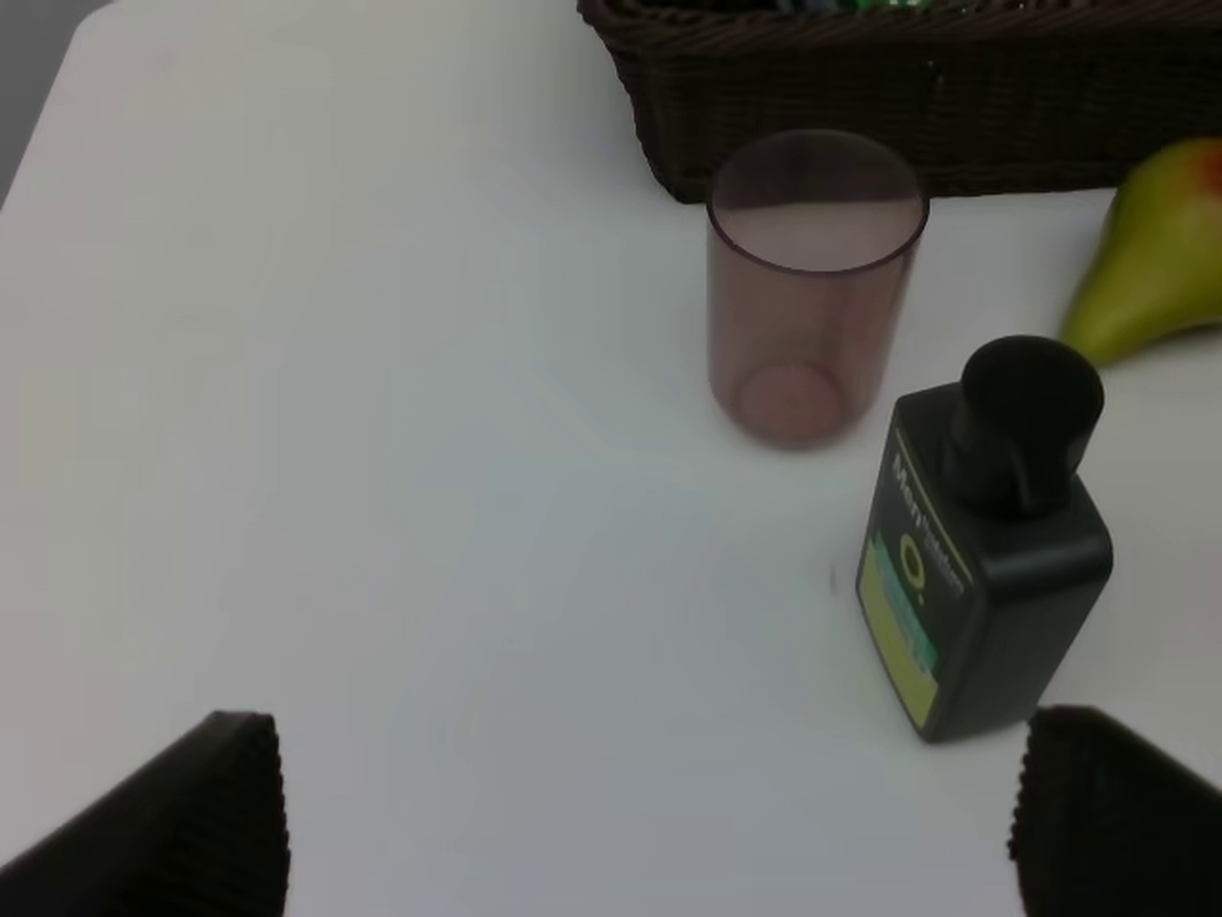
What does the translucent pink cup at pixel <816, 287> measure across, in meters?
Somewhere near 0.06 meters.
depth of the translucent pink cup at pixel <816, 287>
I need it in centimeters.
34 centimeters, roughly.
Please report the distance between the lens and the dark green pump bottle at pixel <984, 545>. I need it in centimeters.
It's roughly 27 centimeters from the lens.
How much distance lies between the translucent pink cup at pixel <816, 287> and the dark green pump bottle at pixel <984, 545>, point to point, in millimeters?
Somewhere around 101 millimeters.
